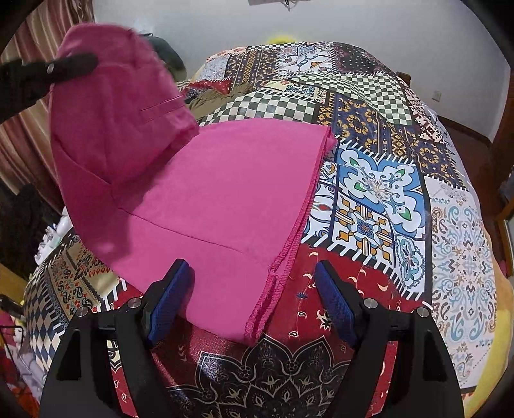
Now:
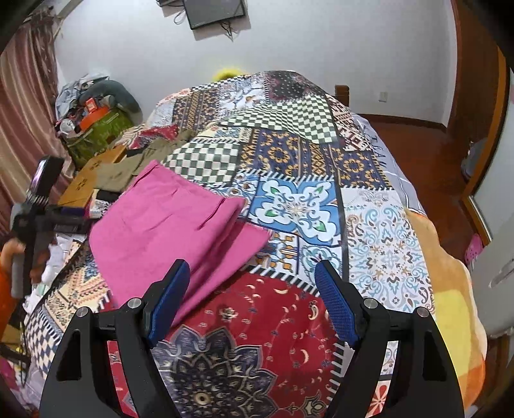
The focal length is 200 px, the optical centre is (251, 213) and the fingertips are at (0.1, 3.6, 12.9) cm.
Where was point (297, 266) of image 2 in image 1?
[394, 257]
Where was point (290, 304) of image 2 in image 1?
[387, 303]
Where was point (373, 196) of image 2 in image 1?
[453, 192]
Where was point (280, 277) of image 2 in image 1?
[382, 268]
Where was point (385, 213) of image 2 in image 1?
[465, 214]
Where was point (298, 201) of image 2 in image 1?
[379, 180]
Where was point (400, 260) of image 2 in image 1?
[477, 269]
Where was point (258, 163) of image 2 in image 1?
[336, 128]
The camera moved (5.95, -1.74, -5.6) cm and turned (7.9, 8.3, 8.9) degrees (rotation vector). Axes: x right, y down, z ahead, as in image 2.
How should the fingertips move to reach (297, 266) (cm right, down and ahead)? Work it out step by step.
In image 1: (394, 257)
Lens distortion: too large to triangulate
Depth by eye ≈ 20.3 cm
Right of the camera ≈ 4.9 cm
Down from the camera ≈ 5.7 cm
From the fingertips = (right, down, depth) − fingertips = (4.9, 5.7, 20.3) − (0.1, 3.6, 12.9) = (4.8, 2.1, 7.4) cm
Between the fingers? no
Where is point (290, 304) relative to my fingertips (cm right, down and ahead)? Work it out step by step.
In image 1: (387, 303)
Lens distortion: too large to triangulate
Depth by eye ≈ 17.2 cm
Right of the camera ≈ 3.6 cm
Down from the camera ≈ 8.6 cm
From the fingertips = (right, down, depth) − fingertips = (3.6, 8.6, 17.2) − (0.1, 3.6, 12.9) = (3.5, 5.0, 4.3) cm
Between the fingers? no
